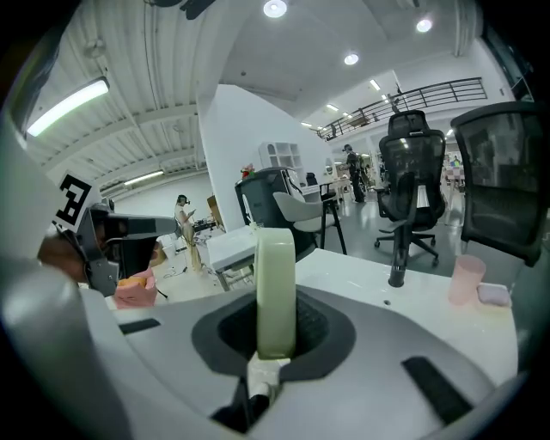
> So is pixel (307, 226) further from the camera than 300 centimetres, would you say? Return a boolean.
false
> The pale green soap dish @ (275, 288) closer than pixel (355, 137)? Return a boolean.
true
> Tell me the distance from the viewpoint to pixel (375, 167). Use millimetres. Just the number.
4386
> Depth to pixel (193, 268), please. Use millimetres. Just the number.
2355
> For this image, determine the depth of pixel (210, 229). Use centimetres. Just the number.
203.4
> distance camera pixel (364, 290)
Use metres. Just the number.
0.306
